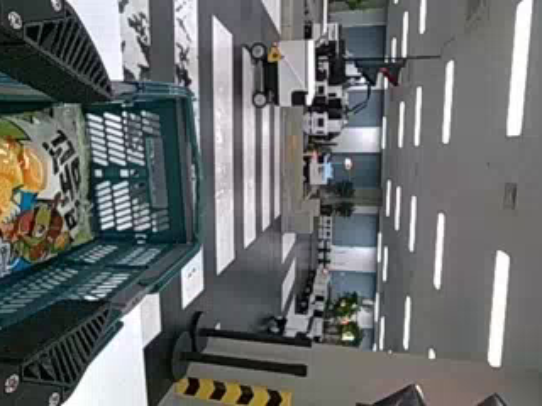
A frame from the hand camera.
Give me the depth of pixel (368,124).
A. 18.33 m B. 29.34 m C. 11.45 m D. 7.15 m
C.
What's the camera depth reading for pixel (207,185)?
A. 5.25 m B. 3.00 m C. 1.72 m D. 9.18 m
B.
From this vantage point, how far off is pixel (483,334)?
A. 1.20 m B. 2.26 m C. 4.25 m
C.
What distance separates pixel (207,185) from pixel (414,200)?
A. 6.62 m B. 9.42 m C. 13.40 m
A.
